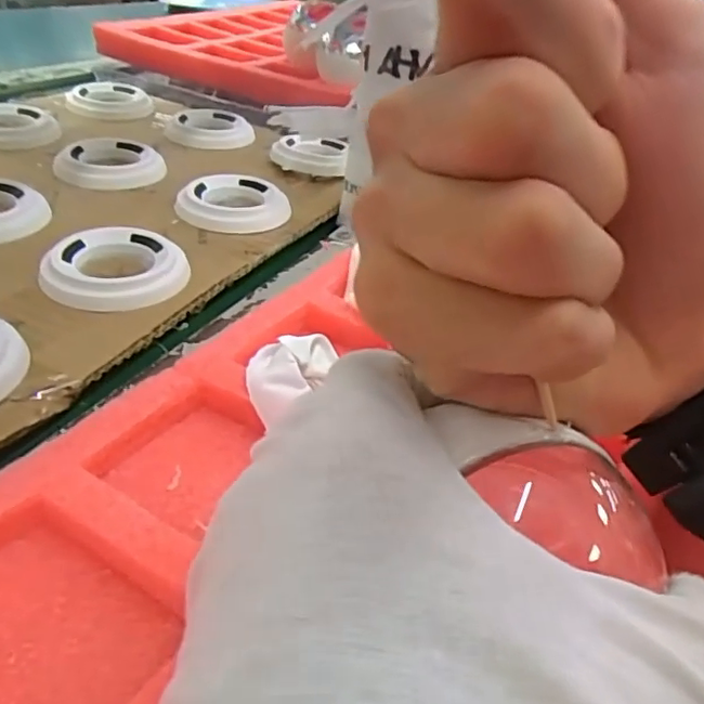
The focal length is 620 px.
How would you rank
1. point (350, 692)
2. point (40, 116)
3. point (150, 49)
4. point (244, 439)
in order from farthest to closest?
point (150, 49) > point (40, 116) > point (244, 439) > point (350, 692)

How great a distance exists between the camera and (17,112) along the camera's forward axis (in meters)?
0.471

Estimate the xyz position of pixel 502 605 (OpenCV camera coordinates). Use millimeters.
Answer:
(23, 38, 92)

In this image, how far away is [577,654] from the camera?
0.299ft

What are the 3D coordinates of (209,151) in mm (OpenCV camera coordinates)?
(-112, -158, 485)

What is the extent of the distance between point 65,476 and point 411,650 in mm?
135

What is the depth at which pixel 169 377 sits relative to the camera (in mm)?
226

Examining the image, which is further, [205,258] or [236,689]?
[205,258]

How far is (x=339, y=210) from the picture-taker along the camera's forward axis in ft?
1.389

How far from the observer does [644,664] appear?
0.311ft

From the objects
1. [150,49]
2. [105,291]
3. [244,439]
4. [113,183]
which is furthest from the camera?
[150,49]

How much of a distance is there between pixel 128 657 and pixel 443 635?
104mm

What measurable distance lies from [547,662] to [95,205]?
382 mm

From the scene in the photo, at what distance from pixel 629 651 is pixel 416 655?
0.036m

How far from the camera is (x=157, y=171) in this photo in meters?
0.424

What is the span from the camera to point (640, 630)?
0.100 metres

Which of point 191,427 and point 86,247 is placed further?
point 86,247

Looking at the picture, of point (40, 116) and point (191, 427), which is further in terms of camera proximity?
point (40, 116)

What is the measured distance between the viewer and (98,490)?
0.588 feet

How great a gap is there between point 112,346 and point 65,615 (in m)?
0.138

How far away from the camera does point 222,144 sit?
0.489 meters

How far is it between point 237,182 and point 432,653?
0.377m

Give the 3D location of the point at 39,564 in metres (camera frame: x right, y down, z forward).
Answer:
(-0.087, 0.059, 0.171)
